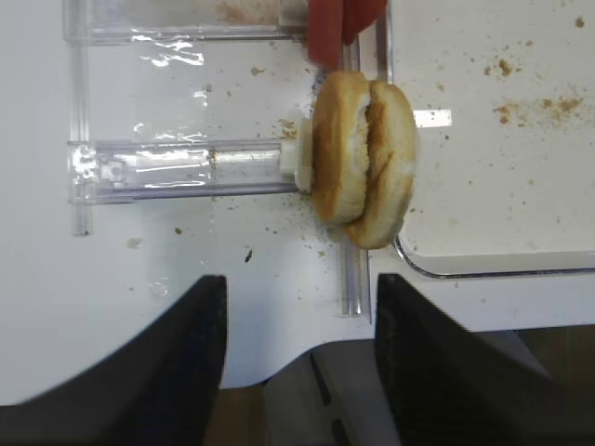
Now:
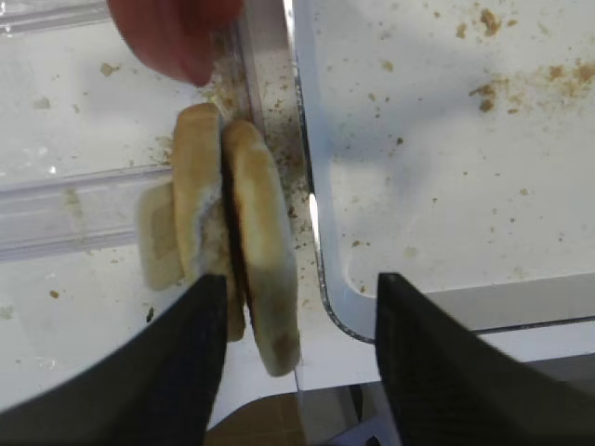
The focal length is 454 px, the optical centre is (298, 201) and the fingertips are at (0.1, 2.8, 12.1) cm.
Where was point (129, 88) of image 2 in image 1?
[267, 85]
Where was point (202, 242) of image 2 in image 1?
[357, 126]
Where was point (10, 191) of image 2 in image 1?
[167, 146]
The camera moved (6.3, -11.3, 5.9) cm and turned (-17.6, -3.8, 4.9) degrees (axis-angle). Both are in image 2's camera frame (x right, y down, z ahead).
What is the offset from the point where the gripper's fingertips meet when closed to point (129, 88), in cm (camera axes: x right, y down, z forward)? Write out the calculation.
Match in image 1: (267, 85)
Lens distortion: small
Corrected for the turn = (267, 85) rotated by (17.6, 3.8, -4.9) degrees = (277, -79)
Disparity in y = -79 − 88 = -167 px
Pixels from centre = -79 − 201 = -280 px
Depth = (focal length × move down − pixels from centre × move ahead) / disparity = (454 × (-11.3) − (-280) × 5.9) / (-167) = (-5130.2 − (-1652)) / (-167) = -3478.2 / (-167) = 20.8 cm
Right of the camera = (x − centre x) × depth / focal length = (129 − 298) × 20.8 / 454 = -7.7 cm
Down from the camera = (y − centre y) × depth / focal length = (88 − 201) × 20.8 / 454 = -5.2 cm
Offset = (right, down, depth) − fingertips = (-7.7, -5.2, 20.8) − (0.1, 2.8, 12.1) = (-7.8, -8.0, 8.7) cm
Is that point where the fingertips would close? no
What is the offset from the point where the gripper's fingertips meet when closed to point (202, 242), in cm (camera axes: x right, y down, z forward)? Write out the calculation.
Match in image 1: (357, 126)
Lens distortion: small
Corrected for the turn = (357, 126) rotated by (17.6, 3.8, -4.9) degrees = (382, -39)
Disparity in y = -39 − 242 = -281 px
Pixels from centre = -39 − 201 = -240 px
Depth = (focal length × move down − pixels from centre × move ahead) / disparity = (454 × (-11.3) − (-240) × 5.9) / (-281) = (-5130.2 − (-1416)) / (-281) = -3714.2 / (-281) = 13.2 cm
Right of the camera = (x − centre x) × depth / focal length = (202 − 298) × 13.2 / 454 = -2.8 cm
Down from the camera = (y − centre y) × depth / focal length = (242 − 201) × 13.2 / 454 = 1.2 cm
Offset = (right, down, depth) − fingertips = (-2.8, 1.2, 13.2) − (0.1, 2.8, 12.1) = (-2.9, -1.6, 1.1) cm
Is that point where the fingertips would close? no
